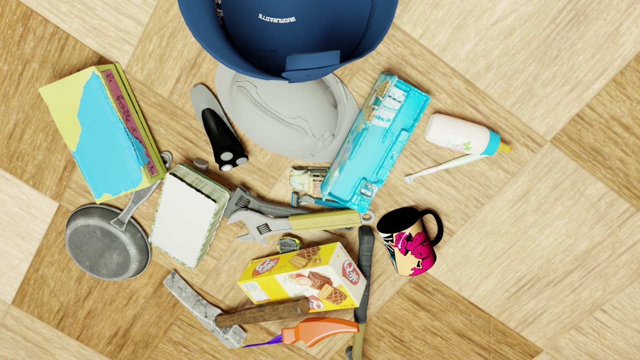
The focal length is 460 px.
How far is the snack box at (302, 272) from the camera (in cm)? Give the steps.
Edge pixels: (239, 286), (360, 271)
True size ≈ 23.3 cm
Apparent size = sqrt((360 - 239)^2 + (286 - 271)^2) = 122 px
Depth = focal length * true size / apparent size = 460 * 23.3 / 122 = 87.9 cm
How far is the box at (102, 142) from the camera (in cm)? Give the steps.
Edge pixels: (76, 72), (130, 192)
True size ≈ 23.1 cm
Apparent size = sqrt((130 - 76)^2 + (192 - 72)^2) = 132 px
Depth = focal length * true size / apparent size = 460 * 23.1 / 132 = 80.5 cm
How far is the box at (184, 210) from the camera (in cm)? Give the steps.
Edge pixels: (203, 174), (170, 256)
True size ≈ 16.6 cm
Apparent size = sqrt((203 - 170)^2 + (256 - 174)^2) = 88 px
Depth = focal length * true size / apparent size = 460 * 16.6 / 88 = 86.8 cm
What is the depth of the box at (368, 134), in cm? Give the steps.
Edge pixels: (407, 83), (339, 203)
True size ≈ 22.0 cm
Apparent size = sqrt((407 - 339)^2 + (203 - 83)^2) = 138 px
Depth = focal length * true size / apparent size = 460 * 22.0 / 138 = 73.3 cm
